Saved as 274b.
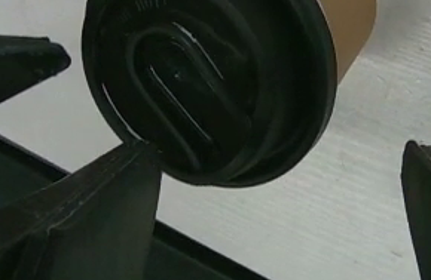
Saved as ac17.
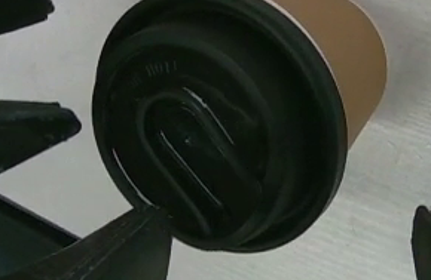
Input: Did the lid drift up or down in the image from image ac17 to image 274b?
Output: up
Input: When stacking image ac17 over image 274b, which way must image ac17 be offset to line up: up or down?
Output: up
